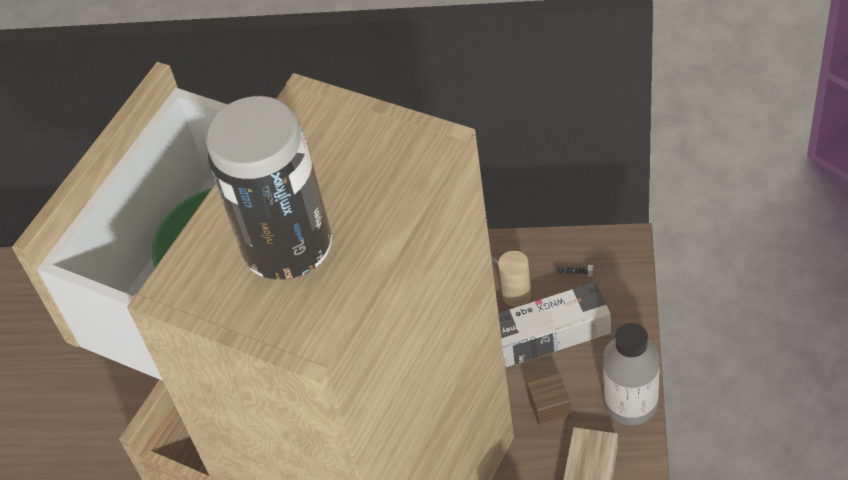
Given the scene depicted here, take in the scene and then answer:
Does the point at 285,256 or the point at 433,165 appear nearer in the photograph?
the point at 285,256

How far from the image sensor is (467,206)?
3.616 ft

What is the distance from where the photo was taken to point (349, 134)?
108.6 centimetres

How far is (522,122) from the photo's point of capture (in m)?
1.738

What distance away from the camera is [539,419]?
1.425m

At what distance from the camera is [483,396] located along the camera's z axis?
129.6 centimetres

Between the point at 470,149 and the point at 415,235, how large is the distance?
3.44 inches

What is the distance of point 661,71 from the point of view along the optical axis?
279.6cm

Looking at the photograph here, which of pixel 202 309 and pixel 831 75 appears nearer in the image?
pixel 202 309

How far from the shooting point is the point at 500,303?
1.529m

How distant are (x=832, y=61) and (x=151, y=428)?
4.946 ft

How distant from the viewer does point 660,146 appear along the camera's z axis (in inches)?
105.82

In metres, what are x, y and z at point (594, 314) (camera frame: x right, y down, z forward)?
(0.170, 0.075, 1.464)

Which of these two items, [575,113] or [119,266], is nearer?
[119,266]

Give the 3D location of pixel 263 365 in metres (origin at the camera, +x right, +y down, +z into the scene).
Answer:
(-0.108, 0.084, 0.981)

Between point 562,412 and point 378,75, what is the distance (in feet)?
1.565

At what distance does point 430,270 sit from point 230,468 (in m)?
0.250
